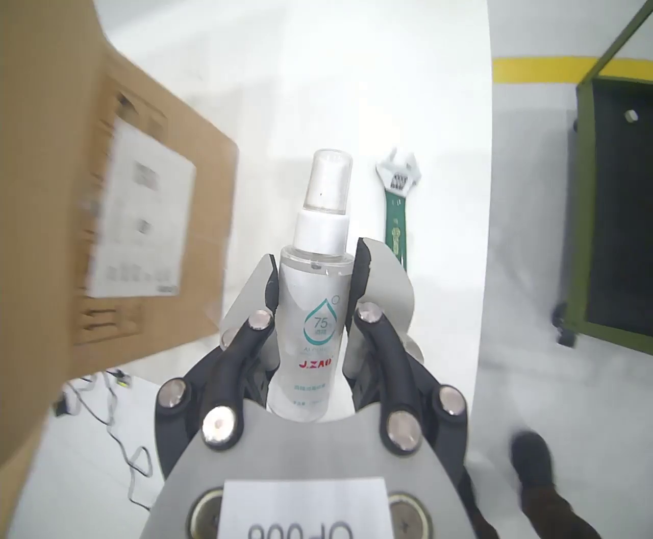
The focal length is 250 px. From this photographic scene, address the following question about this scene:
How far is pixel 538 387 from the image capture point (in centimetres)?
66.0

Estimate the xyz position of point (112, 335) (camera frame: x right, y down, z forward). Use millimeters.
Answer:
(-155, 57, 178)

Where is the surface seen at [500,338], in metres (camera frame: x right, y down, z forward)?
(0.547, 0.236, 0.704)

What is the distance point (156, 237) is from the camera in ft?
0.678

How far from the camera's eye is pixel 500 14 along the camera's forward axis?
751 millimetres

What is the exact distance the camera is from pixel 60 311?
0.144 meters

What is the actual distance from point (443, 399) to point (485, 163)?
0.226m

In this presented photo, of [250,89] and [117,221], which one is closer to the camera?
[117,221]

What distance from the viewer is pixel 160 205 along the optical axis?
0.678 feet

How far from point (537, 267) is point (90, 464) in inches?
45.37

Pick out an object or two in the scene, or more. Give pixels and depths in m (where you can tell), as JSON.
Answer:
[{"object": "green-handled adjustable wrench", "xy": [398, 203], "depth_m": 0.228}, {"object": "clear spray bottle", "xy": [320, 286]}]

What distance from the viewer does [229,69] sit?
323 mm

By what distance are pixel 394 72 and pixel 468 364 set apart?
295 millimetres

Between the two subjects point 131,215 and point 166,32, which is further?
point 166,32

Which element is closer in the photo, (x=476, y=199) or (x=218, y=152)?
(x=476, y=199)

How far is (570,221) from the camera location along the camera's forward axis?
0.660m

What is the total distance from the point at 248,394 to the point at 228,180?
0.268 m

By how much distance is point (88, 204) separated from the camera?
0.511 feet
